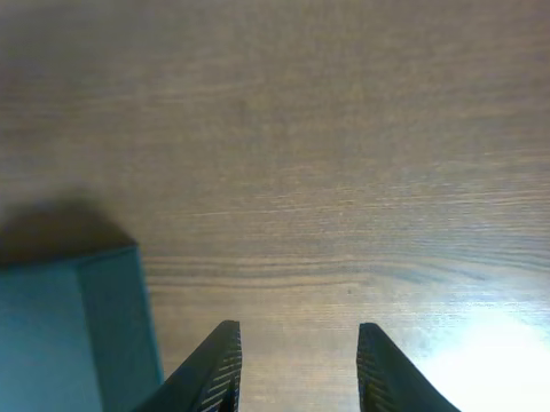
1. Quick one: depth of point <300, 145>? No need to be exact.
32 centimeters
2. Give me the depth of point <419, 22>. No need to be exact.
29 centimeters
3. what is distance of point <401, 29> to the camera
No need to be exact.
29 centimeters
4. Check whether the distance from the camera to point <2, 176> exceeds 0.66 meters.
No
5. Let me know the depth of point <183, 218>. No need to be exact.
34 centimeters
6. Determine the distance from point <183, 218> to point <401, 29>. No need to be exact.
25 centimeters
